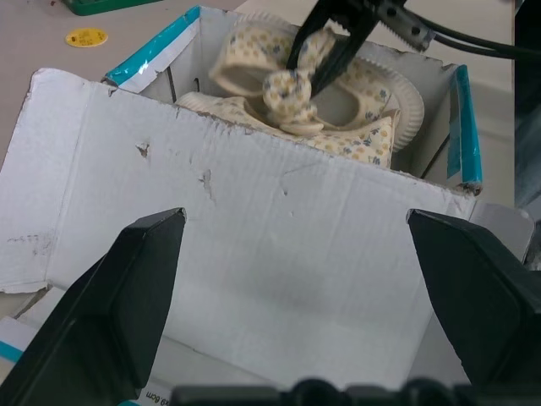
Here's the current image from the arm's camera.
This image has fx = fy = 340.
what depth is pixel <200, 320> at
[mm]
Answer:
Approximately 163 millimeters
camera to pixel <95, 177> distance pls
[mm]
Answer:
Approximately 165 millimeters
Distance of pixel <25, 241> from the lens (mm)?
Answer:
Approximately 177 millimeters
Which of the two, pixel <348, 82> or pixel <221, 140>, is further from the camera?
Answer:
Pixel <348, 82>
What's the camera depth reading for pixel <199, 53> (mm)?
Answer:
Approximately 249 millimeters
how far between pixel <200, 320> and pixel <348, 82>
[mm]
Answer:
Approximately 179 millimeters
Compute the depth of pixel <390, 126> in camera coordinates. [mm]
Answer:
Approximately 218 millimeters
